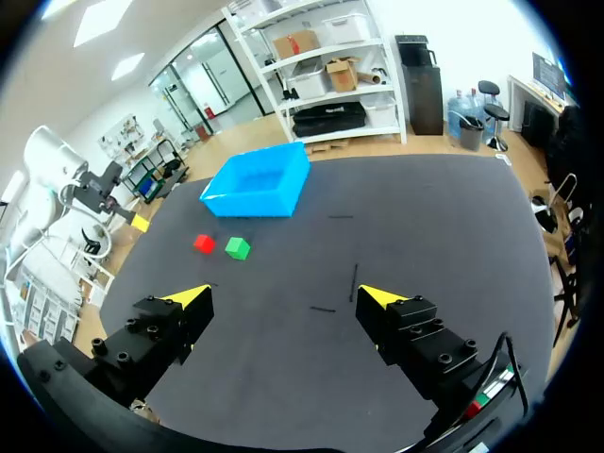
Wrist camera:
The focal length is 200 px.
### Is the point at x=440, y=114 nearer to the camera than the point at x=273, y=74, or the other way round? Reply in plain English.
Between the point at x=273, y=74 and the point at x=440, y=114, the one closer to the camera is the point at x=440, y=114.

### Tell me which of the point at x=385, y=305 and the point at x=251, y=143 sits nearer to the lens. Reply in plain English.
Of the two, the point at x=385, y=305 and the point at x=251, y=143, the one nearest the camera is the point at x=385, y=305.

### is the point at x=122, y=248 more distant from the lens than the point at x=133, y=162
no

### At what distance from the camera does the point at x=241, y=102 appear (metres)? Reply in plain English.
From the viewpoint of this photo, the point at x=241, y=102 is 3.41 m away.

